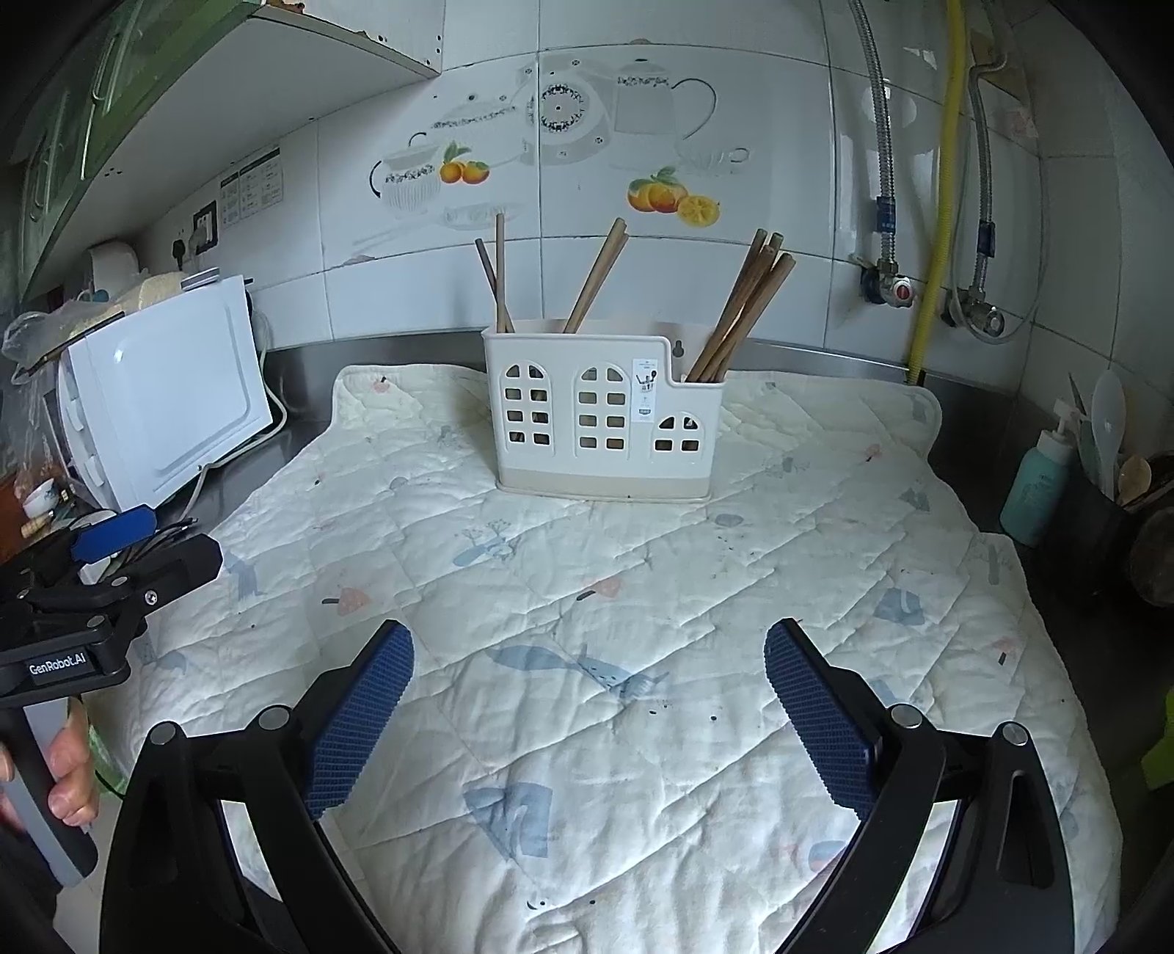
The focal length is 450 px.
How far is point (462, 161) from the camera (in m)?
0.408
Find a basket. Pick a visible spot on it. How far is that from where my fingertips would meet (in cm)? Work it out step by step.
Where the fingertips would meet: at (589, 623), depth ≈ 12.9 cm
Basket: at (593, 415), depth ≈ 35.3 cm
Ahead = object depth − fingertip depth = 35.3 − 12.9 = 22.4 cm
Right of the fingertips ≈ 0.5 cm
Down from the fingertips ≈ -10.3 cm
Distance = √(ahead² + right² + down²) = √(22.4² + 0.5² + (-10.3)²) = 24.7 cm
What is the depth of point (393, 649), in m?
0.094
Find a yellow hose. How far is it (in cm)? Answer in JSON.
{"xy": [927, 296], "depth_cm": 36.8}
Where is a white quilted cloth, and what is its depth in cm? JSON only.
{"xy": [588, 770], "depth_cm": 18.7}
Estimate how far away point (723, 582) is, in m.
0.296
